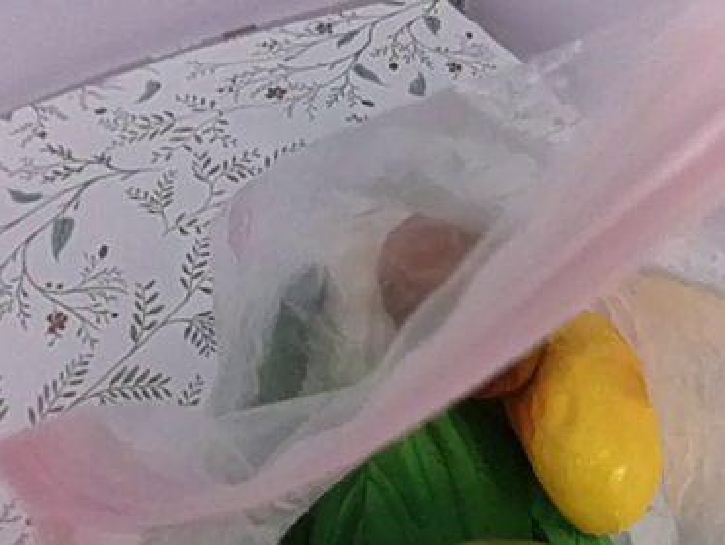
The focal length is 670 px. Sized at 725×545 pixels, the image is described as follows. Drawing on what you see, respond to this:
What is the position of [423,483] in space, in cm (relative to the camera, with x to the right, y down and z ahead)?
(1.9, 7.0, 21.2)

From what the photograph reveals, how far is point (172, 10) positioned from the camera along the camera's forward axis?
1.557 ft

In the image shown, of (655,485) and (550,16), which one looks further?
(550,16)

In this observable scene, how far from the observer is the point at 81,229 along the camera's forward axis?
0.373m

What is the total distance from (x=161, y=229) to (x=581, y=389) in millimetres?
264

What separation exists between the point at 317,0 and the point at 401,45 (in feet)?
0.320

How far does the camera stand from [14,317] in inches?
13.13

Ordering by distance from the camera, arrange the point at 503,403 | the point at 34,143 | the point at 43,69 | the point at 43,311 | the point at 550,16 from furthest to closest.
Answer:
the point at 550,16 → the point at 43,69 → the point at 34,143 → the point at 43,311 → the point at 503,403

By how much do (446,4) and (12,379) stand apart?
460 millimetres

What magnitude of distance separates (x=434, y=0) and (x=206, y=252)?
332 mm

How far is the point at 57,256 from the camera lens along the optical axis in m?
0.360

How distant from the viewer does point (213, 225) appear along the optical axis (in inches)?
14.76

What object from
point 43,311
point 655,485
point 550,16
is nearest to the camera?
point 655,485

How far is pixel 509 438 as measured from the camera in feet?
0.730

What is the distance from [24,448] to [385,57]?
37.2cm

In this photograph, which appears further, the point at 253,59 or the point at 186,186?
the point at 253,59

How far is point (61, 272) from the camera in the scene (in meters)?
0.354

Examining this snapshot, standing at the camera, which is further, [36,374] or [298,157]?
[298,157]

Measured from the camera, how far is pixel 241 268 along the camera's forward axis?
1.155 ft

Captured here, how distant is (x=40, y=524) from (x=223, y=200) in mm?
212

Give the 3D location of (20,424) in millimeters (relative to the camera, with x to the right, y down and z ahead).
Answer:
(-172, 73, 299)

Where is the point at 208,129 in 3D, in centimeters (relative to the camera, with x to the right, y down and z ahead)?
(-10.4, -9.4, 43.1)

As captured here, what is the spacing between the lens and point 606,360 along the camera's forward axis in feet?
0.696
